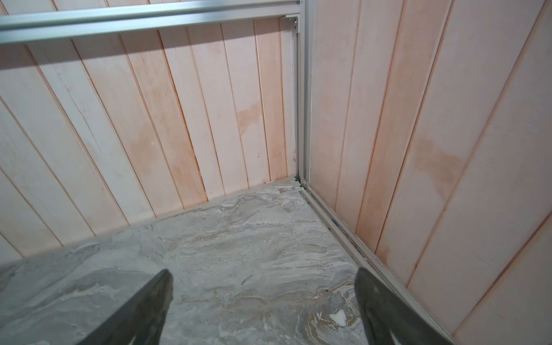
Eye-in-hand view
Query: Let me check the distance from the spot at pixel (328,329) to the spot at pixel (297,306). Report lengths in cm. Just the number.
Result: 4.7
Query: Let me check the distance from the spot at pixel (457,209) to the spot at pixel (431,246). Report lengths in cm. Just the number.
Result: 7.2
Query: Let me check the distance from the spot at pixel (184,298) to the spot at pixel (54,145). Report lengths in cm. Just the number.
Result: 38.1
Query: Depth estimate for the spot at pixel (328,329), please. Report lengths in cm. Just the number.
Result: 25.7
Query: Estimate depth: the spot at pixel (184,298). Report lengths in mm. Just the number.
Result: 311
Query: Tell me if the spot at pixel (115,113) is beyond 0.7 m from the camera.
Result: No
